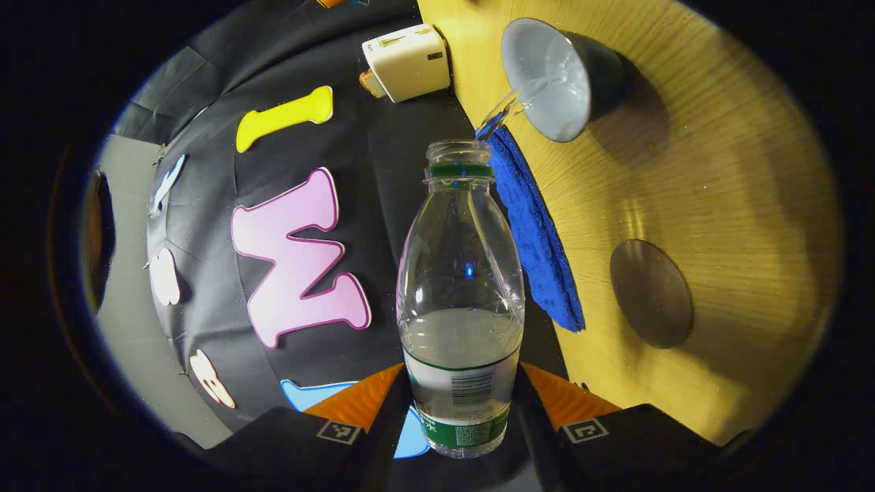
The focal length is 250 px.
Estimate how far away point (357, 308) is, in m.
0.40
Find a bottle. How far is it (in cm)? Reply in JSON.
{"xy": [462, 294], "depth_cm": 9.6}
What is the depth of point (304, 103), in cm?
41.9
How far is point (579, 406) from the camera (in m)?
0.08
